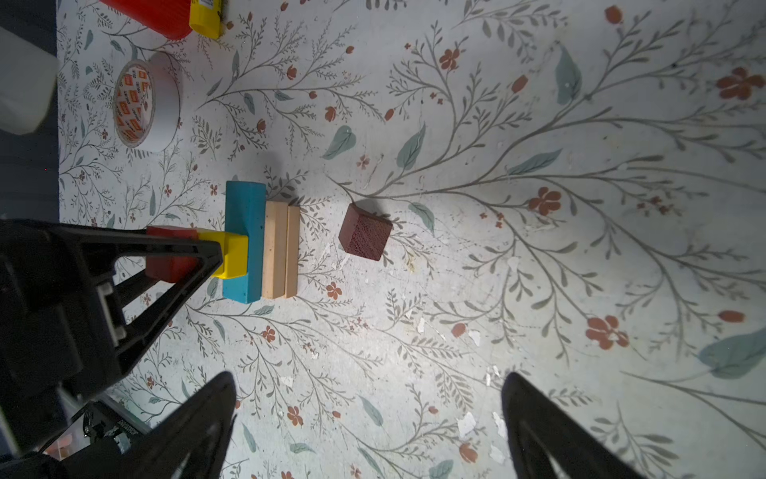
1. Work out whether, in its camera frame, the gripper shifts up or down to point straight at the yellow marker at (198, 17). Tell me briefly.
The answer is up.
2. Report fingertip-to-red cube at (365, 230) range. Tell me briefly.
I estimate 4.5 inches.
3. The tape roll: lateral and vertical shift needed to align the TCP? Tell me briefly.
Translate 11.3 inches to the left and 3.0 inches up.
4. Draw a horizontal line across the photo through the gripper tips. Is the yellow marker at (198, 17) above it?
Yes.
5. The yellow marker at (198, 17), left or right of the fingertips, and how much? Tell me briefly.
That's 6.2 inches to the left.
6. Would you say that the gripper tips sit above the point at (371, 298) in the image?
No.
